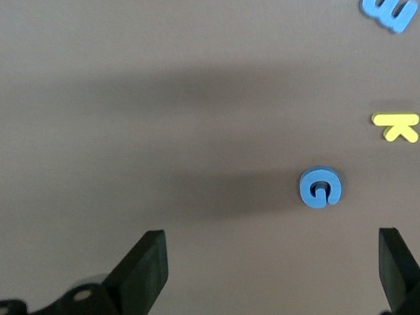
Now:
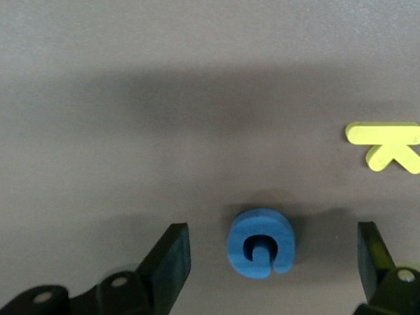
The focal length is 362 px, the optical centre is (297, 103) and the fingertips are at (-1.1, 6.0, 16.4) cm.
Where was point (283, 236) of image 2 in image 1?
[334, 181]
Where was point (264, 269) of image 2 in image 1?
[322, 202]
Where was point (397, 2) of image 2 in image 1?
[401, 42]
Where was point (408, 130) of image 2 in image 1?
[409, 117]
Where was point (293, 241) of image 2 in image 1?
[340, 184]
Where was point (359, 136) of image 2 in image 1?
[379, 120]
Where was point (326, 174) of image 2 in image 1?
[359, 144]
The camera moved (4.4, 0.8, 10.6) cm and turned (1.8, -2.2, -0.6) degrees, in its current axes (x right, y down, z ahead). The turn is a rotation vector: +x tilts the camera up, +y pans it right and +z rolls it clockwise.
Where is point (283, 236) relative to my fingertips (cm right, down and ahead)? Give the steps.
In image 1: (334, 181)
Lens distortion: small
With the camera's turn undone = (334, 181) rotated by (-1.8, 2.2, 0.6) degrees = (348, 194)
Disparity in x = 348 - 283 = 65 px
Pixels from centre = 348 - 297 = 51 px
Depth = (focal length × move right - pixels from centre × move ahead) / disparity = (362 × 4.4 - 51 × 10.6) / 65 = (1592.8 - 540.6) / 65 = 1052.2 / 65 = 16.2 cm
Right of the camera = (x - centre x) × depth / focal length = (283 - 297) × 16.2 / 362 = -0.6 cm
Down from the camera = (y - centre y) × depth / focal length = (236 - 103) × 16.2 / 362 = 6.0 cm
From the fingertips = (right, down, depth) - fingertips = (-0.6, 6.0, 16.2) - (-1.1, 6.0, 16.4) = (0.5, 0.0, -0.2) cm
Would closing now pinch that exact spot? yes
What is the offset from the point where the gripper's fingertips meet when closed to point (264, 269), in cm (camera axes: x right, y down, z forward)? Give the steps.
In image 1: (322, 202)
Lens distortion: small
With the camera's turn undone = (322, 202) rotated by (-1.8, 2.2, 0.6) degrees = (335, 215)
Disparity in x = 335 - 264 = 71 px
Pixels from centre = 335 - 297 = 38 px
Depth = (focal length × move right - pixels from centre × move ahead) / disparity = (362 × 4.4 - 38 × 10.6) / 71 = (1592.8 - 402.8) / 71 = 1190 / 71 = 16.8 cm
Right of the camera = (x - centre x) × depth / focal length = (264 - 297) × 16.8 / 362 = -1.5 cm
Down from the camera = (y - centre y) × depth / focal length = (269 - 103) × 16.8 / 362 = 7.7 cm
From the fingertips = (right, down, depth) - fingertips = (-1.5, 7.7, 16.8) - (-1.1, 6.0, 16.4) = (-0.4, 1.7, 0.4) cm
Would closing now pinch that exact spot? no
